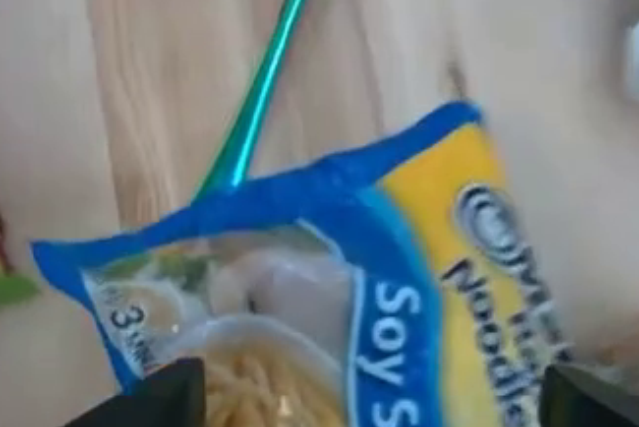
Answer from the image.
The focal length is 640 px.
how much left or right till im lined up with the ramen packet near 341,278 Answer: left: 0.6 cm
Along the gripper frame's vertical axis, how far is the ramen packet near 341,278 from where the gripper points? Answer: up: 1.1 cm
